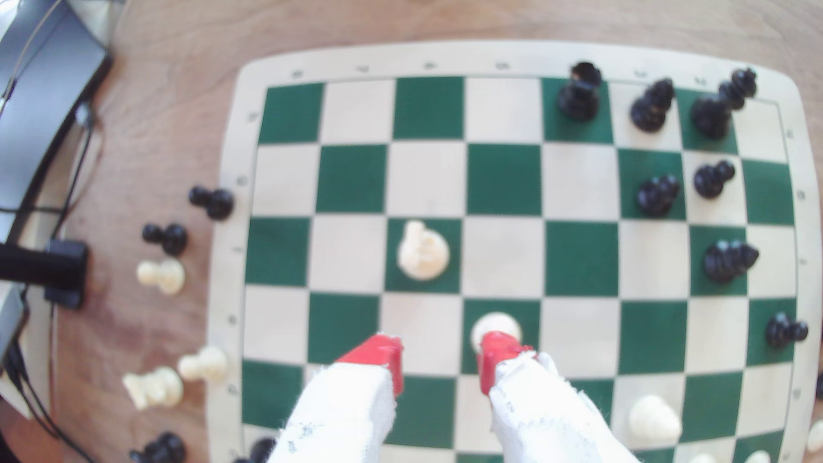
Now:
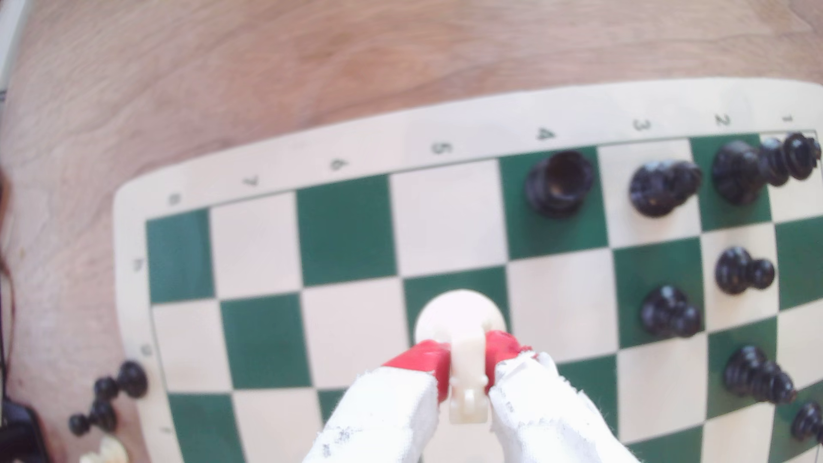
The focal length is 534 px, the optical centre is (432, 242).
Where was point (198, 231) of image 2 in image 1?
[313, 98]
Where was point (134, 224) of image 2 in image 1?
[256, 88]
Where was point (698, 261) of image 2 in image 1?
[680, 171]
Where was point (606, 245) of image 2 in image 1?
[612, 143]
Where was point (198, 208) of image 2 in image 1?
[316, 82]
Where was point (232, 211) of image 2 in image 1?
[344, 87]
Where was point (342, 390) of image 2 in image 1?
[403, 220]
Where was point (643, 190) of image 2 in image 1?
[640, 112]
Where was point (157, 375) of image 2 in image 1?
[242, 205]
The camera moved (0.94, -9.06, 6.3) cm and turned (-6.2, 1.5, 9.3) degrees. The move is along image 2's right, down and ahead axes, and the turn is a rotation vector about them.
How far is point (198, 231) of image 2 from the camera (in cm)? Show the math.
Same point in image 1: (313, 98)
Lens distortion: too large to triangulate
Depth ≈ 19.8 cm
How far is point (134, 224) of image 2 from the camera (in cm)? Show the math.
Same point in image 1: (256, 88)
Lens distortion: too large to triangulate
Depth ≈ 20.2 cm
